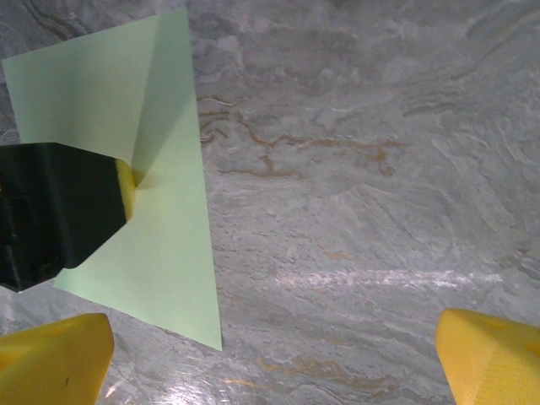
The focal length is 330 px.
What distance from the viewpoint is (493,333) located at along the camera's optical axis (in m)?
0.07

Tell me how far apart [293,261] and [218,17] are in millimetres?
122

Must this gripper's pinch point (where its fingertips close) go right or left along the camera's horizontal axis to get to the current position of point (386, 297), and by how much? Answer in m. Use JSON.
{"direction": "right", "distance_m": 0.050}

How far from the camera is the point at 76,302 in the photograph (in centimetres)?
29.4

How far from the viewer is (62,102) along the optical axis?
23.0cm

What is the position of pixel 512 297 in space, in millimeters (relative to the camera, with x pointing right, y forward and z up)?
(89, 120, -35)

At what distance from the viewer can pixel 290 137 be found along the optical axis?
149 millimetres

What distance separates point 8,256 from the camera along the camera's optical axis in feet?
0.47

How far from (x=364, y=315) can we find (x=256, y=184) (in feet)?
0.27

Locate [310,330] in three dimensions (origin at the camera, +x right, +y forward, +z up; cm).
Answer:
(2.1, 17.0, -6.6)

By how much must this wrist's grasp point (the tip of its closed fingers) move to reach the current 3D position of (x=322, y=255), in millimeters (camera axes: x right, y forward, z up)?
(23, 62, 11)

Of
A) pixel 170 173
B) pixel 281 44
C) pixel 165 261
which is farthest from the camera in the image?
pixel 165 261

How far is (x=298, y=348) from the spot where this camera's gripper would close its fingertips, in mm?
95

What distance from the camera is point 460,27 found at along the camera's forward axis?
0.11 metres

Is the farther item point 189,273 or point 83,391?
point 189,273

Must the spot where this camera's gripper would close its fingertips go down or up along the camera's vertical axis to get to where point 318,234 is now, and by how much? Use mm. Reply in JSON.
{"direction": "up", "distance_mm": 20}

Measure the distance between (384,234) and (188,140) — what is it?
4.41 inches

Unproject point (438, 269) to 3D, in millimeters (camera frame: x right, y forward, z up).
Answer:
(67, 131, -27)

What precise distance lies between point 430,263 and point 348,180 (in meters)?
0.05

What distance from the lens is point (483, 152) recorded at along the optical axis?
0.11 metres

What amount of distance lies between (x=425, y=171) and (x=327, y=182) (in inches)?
1.57

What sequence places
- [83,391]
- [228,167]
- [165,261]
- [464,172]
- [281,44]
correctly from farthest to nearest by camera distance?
[165,261] > [228,167] > [281,44] > [464,172] > [83,391]

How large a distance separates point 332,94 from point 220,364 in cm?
17.9

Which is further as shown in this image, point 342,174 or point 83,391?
point 342,174

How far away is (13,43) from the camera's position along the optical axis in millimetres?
242

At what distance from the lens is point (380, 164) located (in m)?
0.13

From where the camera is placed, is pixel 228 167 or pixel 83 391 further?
pixel 228 167
